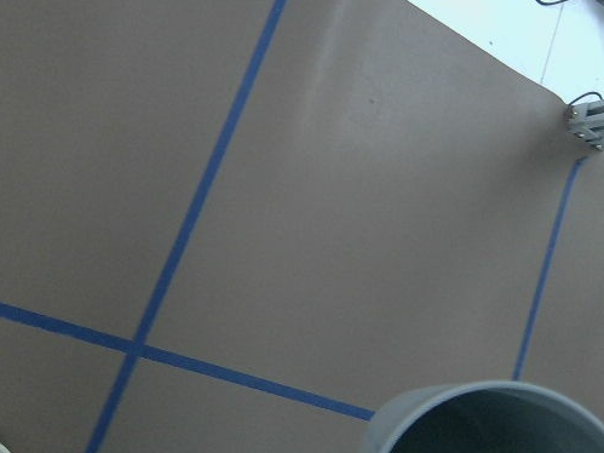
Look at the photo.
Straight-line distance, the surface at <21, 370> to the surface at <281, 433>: 21.8 centimetres.
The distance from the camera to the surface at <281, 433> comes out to 50.2 centimetres.
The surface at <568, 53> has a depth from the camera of 79.5 centimetres.
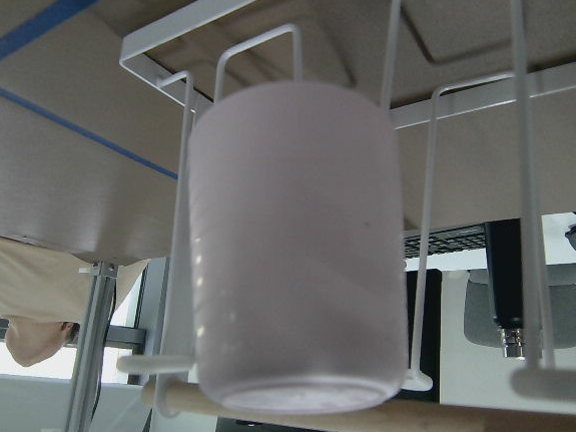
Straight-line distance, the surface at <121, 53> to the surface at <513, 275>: 57.9 centimetres.
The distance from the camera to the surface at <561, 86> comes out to 23.3 centimetres.
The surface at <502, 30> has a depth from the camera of 21.2 centimetres.
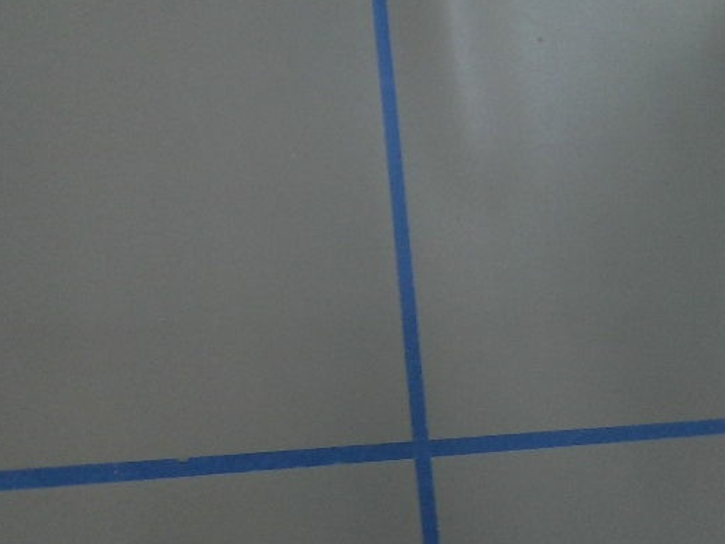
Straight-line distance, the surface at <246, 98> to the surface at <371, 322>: 15.9 centimetres.
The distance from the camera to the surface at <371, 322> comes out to 38.1 centimetres.
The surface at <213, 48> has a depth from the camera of 40.6 centimetres.
